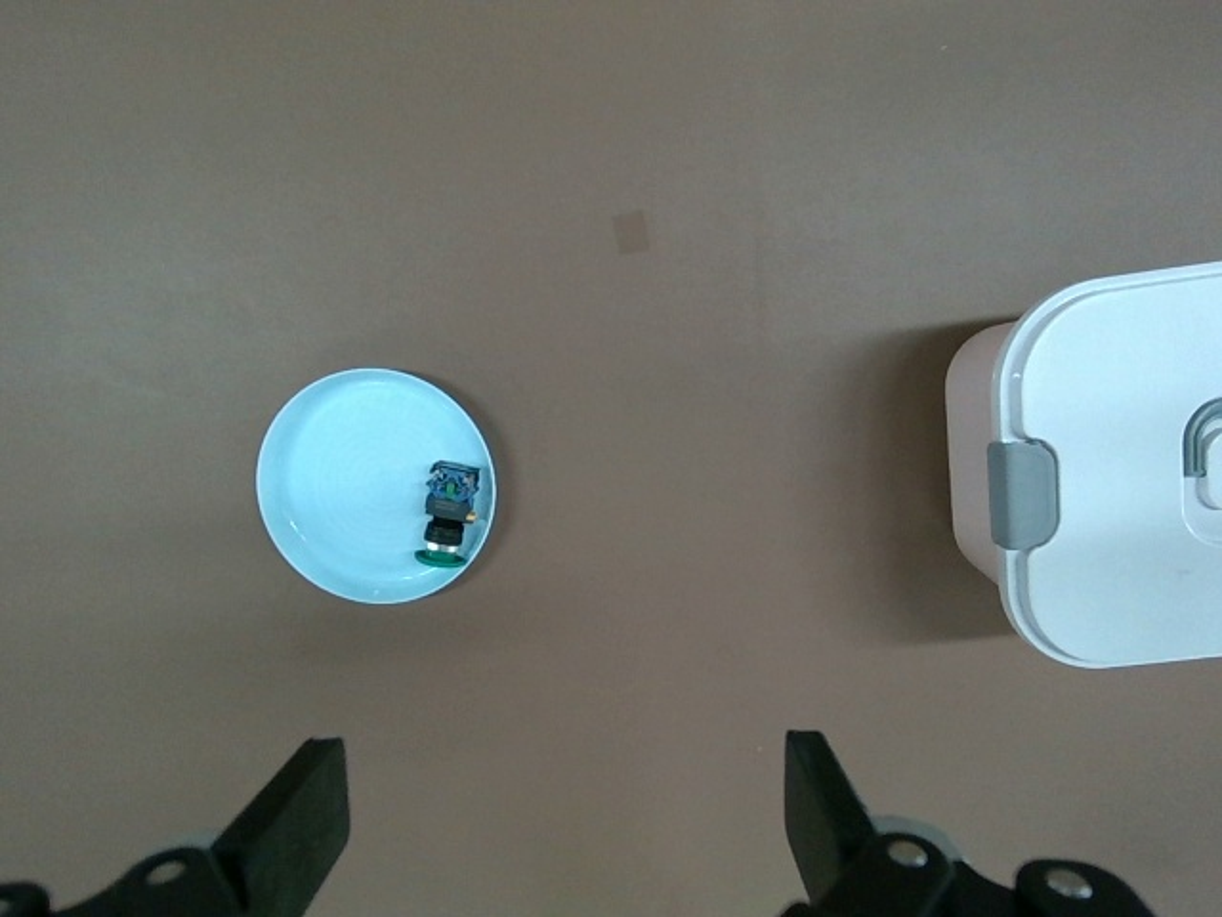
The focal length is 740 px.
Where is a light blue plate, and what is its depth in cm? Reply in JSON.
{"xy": [350, 449], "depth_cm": 58.0}
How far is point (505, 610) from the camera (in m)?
0.601
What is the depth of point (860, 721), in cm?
61.7
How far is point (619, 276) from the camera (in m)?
0.562
